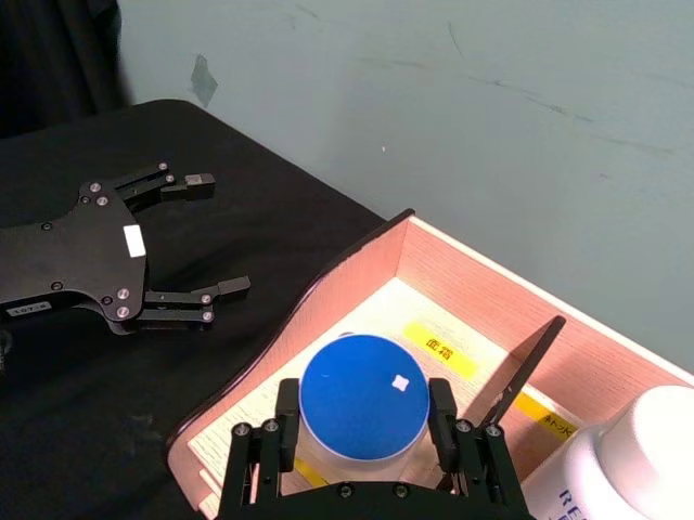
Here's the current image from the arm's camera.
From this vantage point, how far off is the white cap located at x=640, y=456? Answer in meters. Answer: 0.121m
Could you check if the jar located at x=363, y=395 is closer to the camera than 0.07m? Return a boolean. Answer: false
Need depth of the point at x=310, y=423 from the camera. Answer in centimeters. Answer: 14.6cm
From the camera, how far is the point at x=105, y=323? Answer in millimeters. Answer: 358mm
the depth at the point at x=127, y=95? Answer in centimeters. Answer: 83.6cm
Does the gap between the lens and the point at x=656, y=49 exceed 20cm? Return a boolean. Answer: true
